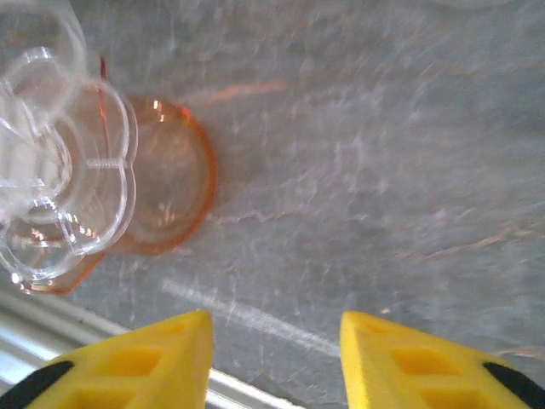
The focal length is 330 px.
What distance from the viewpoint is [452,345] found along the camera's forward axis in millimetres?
71

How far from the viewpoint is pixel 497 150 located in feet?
0.600

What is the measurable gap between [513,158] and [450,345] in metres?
0.154

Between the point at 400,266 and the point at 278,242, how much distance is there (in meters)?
0.075

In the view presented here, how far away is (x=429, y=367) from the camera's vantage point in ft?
0.233

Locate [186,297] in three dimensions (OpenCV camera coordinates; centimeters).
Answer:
(-6.1, 6.5, 22.6)

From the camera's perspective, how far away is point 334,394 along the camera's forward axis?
0.200 metres

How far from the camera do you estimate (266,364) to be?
0.693ft

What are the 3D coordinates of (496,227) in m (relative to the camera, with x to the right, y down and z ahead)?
(0.122, 0.014, 0.182)

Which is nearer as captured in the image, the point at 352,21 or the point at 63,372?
the point at 63,372

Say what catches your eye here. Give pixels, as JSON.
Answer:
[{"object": "clear scalloped plastic dripper", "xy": [51, 196]}]

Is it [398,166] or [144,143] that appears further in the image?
[144,143]

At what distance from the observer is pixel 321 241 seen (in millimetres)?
205

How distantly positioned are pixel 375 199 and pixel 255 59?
0.396ft

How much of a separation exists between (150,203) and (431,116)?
0.627 ft

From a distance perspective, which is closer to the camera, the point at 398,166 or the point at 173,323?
the point at 173,323

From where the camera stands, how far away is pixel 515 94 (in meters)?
0.181

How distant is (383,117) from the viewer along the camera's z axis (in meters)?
0.198
